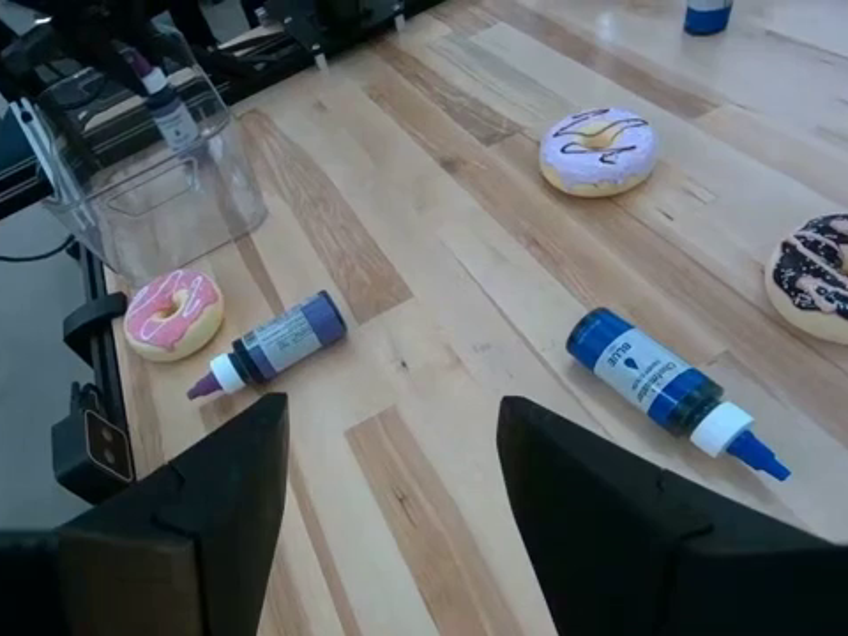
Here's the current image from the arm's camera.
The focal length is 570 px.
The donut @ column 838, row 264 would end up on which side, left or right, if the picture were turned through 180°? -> left
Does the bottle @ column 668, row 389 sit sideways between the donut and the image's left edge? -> yes
